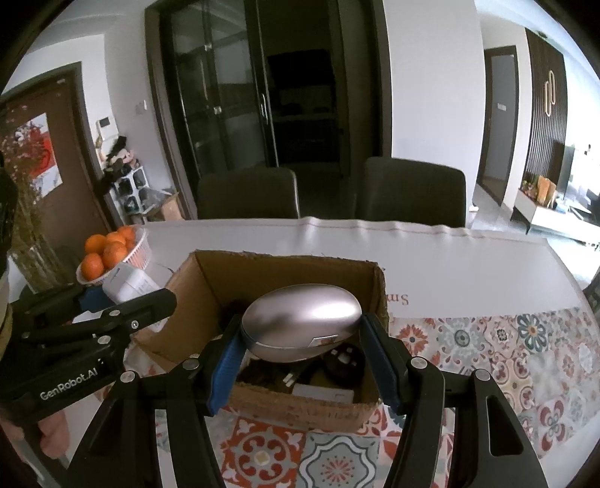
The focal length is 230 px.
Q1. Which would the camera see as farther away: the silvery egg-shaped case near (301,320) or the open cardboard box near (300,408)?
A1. open cardboard box

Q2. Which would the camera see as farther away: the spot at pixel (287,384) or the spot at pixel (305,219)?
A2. spot at pixel (305,219)

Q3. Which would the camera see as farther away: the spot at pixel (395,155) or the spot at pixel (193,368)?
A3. spot at pixel (395,155)

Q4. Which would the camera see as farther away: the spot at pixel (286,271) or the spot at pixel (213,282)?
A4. spot at pixel (213,282)

